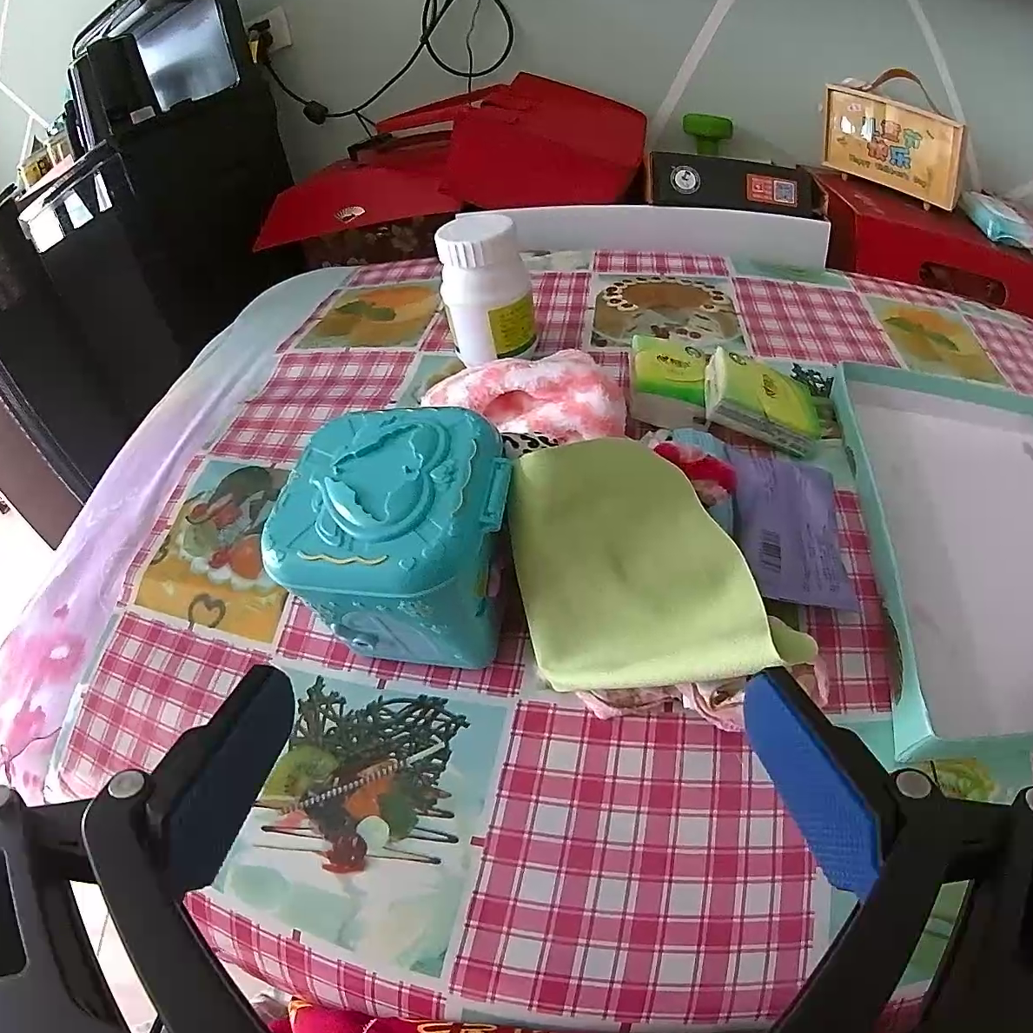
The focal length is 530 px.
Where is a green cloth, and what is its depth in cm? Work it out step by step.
Pixel: (625, 564)
Opposite edges: (521, 592), (739, 548)
Size in pixels = sqrt((739 - 521)**2 + (592 - 548)**2) = 222 px
True size ~ 7.8 cm
Depth = focal length * true size / size in pixels = 530 * 7.8 / 222 = 18.6 cm
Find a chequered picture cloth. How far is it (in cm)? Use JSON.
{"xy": [605, 858], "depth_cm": 15.9}
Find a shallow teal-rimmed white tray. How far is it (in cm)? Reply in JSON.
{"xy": [865, 407], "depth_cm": 27.9}
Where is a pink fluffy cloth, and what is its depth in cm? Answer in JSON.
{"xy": [532, 390], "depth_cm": 24.3}
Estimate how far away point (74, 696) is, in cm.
22.2
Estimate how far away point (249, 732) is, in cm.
8.2
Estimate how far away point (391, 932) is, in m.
0.145
